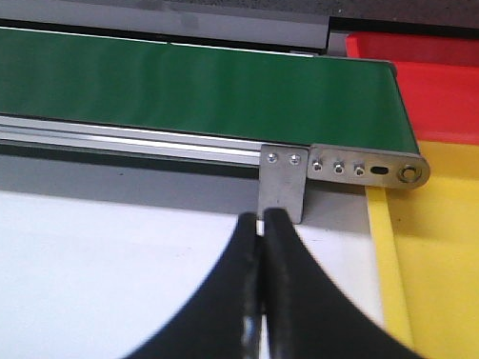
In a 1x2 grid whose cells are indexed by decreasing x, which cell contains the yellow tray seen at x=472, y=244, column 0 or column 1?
column 0
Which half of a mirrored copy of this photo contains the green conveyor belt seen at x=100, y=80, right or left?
right
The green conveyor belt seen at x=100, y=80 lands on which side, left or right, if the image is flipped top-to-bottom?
left
